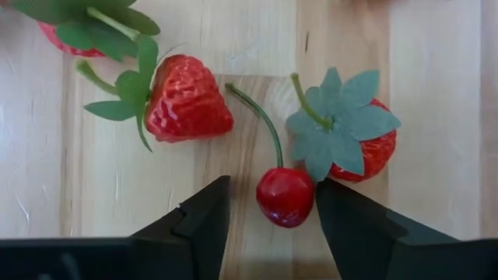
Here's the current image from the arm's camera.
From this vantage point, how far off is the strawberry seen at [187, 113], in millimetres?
Somewhere near 88 mm.

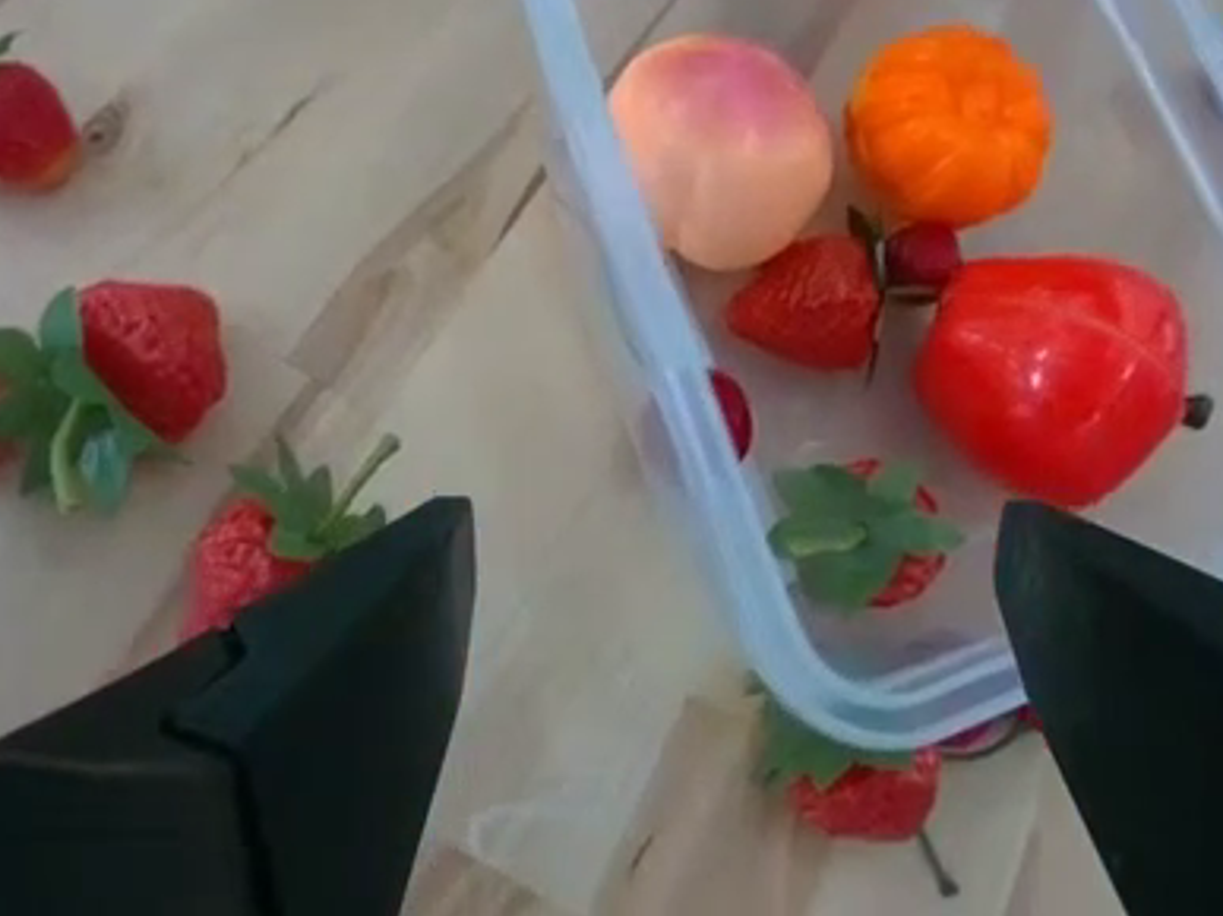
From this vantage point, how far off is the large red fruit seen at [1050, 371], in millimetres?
Somewhere near 223 mm.

